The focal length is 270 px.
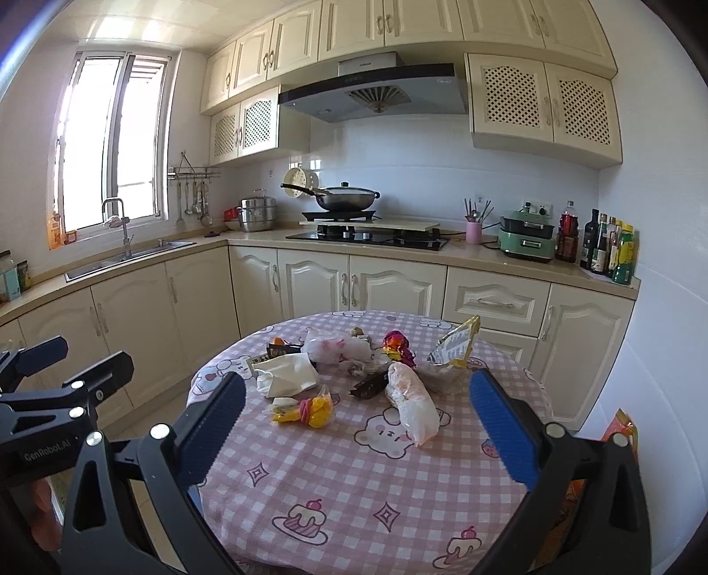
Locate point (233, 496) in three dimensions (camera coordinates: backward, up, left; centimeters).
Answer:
(-20.7, -21.0, 13.0)

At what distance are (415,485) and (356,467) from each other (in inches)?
2.70

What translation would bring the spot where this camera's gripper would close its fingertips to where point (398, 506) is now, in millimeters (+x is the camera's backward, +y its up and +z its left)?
(-81, -173, -40)

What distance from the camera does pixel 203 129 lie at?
158.7 centimetres

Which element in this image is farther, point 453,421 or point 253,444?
point 453,421

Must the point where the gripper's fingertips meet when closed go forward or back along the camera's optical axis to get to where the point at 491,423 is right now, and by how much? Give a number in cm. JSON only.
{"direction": "back", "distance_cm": 4.3}

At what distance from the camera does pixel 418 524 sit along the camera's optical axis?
0.612ft

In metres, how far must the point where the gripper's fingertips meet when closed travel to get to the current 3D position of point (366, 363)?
0.299

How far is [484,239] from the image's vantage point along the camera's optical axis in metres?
1.330

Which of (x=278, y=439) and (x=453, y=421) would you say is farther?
(x=453, y=421)

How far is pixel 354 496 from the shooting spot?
224 millimetres

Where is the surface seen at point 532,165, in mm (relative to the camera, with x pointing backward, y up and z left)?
(-1129, 709, -951)

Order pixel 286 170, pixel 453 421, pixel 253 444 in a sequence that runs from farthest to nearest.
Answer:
pixel 286 170 → pixel 453 421 → pixel 253 444

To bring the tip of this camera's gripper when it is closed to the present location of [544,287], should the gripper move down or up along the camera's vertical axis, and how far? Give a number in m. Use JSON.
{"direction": "up", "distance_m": 0.068}

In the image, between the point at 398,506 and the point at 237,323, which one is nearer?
the point at 398,506

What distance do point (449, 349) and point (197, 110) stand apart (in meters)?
2.310

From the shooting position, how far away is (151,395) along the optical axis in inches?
42.62

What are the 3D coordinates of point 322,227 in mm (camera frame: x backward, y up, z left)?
(-1447, 377, 187)

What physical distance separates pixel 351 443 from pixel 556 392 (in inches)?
42.30

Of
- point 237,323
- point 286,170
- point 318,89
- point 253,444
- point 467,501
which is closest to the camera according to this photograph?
point 467,501

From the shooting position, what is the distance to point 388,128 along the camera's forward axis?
142.1cm

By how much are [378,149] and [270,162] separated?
35.03 inches

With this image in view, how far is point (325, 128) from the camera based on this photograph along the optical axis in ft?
5.218

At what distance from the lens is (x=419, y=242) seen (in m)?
1.216

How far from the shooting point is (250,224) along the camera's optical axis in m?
1.740

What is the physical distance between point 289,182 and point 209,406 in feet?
6.491

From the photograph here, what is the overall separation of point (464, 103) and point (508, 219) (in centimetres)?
67.7
